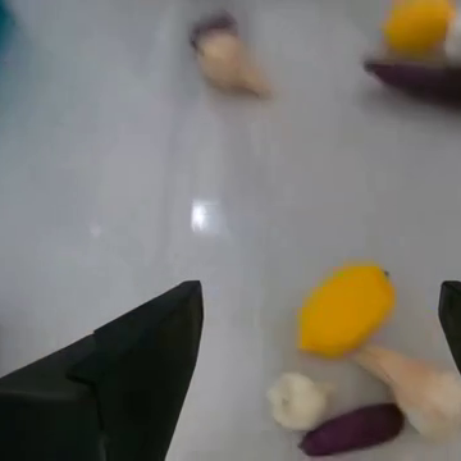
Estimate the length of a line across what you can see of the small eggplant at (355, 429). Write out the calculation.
True size ≈ 6.0 cm
Endpoints: (300, 443), (403, 417)
Size in the image = √((403 − 300)² + (443 − 417)²) = 106 px
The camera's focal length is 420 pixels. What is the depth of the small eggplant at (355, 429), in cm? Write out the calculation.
Depth = focal length × true size / size in the image = 420 × 6.0 / 106 = 23.8 cm
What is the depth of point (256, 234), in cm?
30.2
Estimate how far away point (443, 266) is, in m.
0.30
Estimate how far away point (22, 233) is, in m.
0.29
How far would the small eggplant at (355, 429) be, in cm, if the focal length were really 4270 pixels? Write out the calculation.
Depth = focal length × true size / size in the image = 4270 × 6.0 / 106 = 241.7 cm
